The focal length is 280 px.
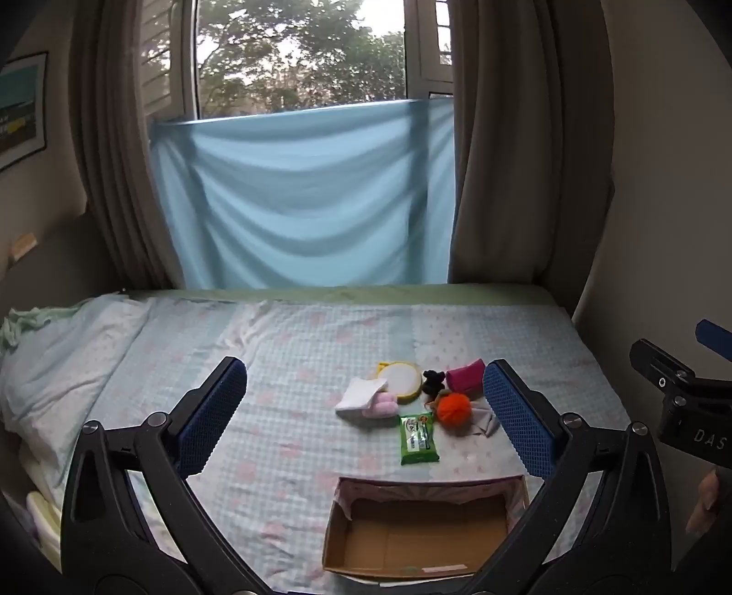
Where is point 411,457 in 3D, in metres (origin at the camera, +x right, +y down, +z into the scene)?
(0.089, 0.339, 0.465)

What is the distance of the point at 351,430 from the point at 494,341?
44.9 centimetres

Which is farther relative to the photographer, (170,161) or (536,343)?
(170,161)

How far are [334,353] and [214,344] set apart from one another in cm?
36.9

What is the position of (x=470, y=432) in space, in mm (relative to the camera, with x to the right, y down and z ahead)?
(219, 317, 504)

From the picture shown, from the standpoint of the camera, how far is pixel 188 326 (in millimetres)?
806

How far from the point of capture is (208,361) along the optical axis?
689mm

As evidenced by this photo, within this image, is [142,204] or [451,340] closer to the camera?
[451,340]

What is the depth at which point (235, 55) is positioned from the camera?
72.0 cm

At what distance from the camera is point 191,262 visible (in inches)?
45.25

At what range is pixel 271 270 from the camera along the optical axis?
117.1 cm

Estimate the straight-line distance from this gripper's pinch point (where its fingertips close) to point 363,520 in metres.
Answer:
0.447

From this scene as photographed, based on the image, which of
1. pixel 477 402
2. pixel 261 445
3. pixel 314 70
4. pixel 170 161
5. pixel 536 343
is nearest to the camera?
pixel 261 445

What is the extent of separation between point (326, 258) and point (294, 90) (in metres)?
0.674

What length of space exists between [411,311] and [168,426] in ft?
2.596

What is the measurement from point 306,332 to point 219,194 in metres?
0.675

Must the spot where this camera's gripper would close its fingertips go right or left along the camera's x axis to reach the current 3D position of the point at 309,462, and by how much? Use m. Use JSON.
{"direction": "left", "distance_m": 0.112}

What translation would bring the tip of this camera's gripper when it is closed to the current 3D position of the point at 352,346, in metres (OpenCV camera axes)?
(-0.035, 0.135, 0.603)

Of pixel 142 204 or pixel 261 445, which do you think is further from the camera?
pixel 142 204

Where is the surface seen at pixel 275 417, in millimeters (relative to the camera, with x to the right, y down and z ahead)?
(-201, 302, 556)

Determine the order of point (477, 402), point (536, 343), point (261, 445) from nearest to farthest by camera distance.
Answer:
point (261, 445) → point (477, 402) → point (536, 343)

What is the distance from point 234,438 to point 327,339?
36.7 centimetres

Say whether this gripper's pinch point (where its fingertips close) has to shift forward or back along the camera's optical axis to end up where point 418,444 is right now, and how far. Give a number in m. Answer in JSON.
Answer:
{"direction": "forward", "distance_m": 0.350}

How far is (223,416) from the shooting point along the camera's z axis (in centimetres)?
8.9

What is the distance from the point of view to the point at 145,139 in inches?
27.69

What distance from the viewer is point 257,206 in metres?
1.020

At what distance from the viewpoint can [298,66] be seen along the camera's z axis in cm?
76.4
